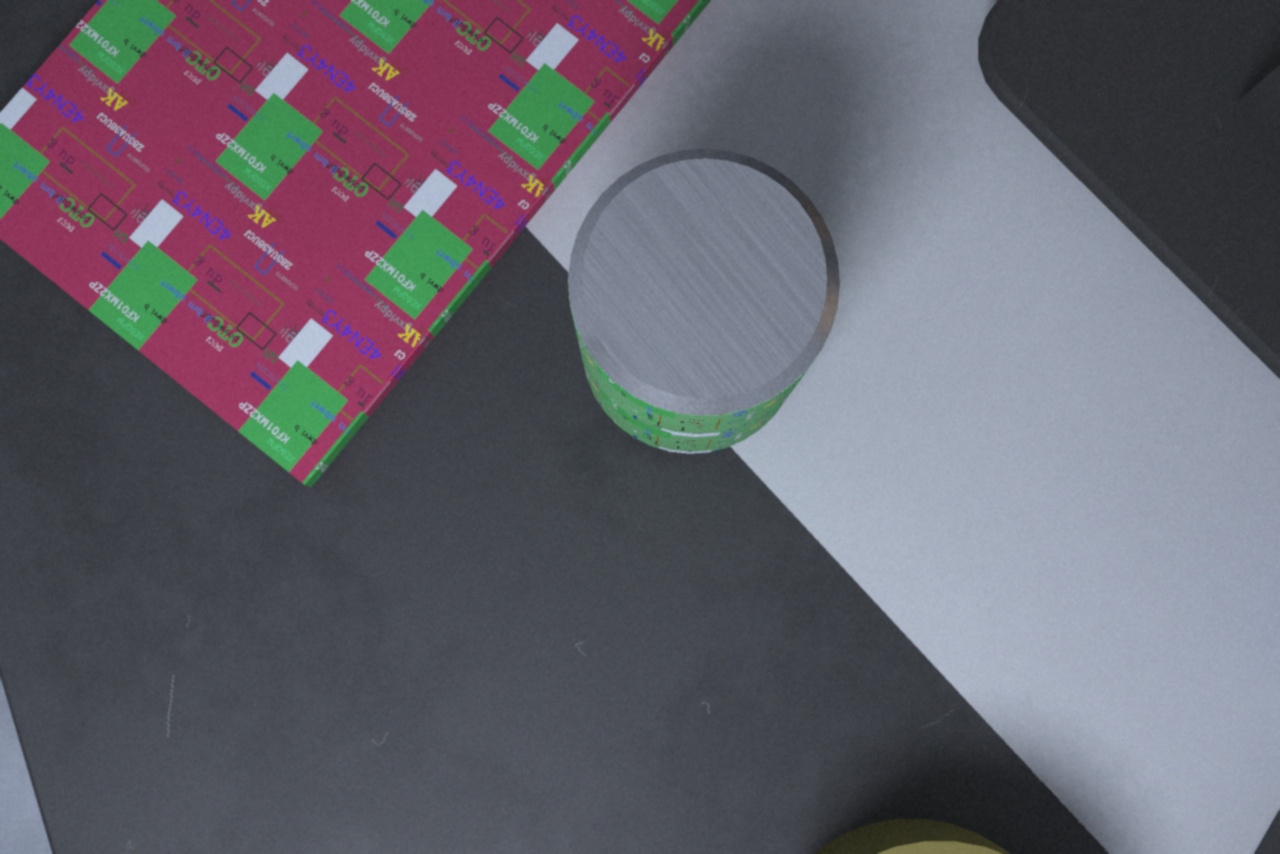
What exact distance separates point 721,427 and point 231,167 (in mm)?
199

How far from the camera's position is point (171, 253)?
50.7 centimetres

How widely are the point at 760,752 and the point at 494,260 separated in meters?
0.189

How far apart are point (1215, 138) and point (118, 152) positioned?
14.71 inches

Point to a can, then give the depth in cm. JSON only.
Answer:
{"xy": [700, 297], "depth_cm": 40.4}

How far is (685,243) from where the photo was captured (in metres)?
0.406

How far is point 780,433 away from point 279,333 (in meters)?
0.172

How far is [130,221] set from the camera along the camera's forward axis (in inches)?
20.00

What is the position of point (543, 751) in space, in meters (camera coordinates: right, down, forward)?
(-0.032, 0.108, 0.500)

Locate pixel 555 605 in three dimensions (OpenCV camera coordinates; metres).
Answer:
(-0.028, 0.060, 0.506)

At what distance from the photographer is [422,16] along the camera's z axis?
0.517 m

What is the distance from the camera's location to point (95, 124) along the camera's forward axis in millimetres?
512

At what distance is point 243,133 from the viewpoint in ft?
1.678

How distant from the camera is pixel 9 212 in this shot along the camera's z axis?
0.508 m

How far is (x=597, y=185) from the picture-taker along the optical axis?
0.521 m
